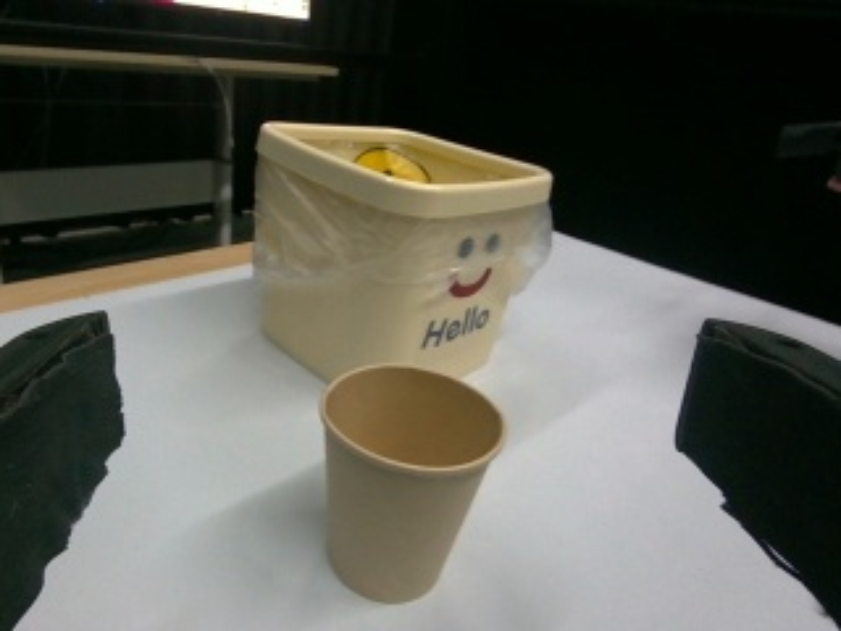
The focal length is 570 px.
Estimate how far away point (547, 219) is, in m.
0.397
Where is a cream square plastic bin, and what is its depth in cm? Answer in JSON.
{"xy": [403, 227], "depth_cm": 31.2}
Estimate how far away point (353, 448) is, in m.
0.207
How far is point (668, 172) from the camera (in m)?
0.835
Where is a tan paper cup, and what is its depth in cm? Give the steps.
Pixel: (416, 429)
Edges: (412, 369), (412, 598)
Apparent span = 598 - 369 = 229 px
Physical span ≈ 9.8 cm
Distance from the camera = focal length · physical span / apparent span = 570 · 9.8 / 229 = 24.4 cm
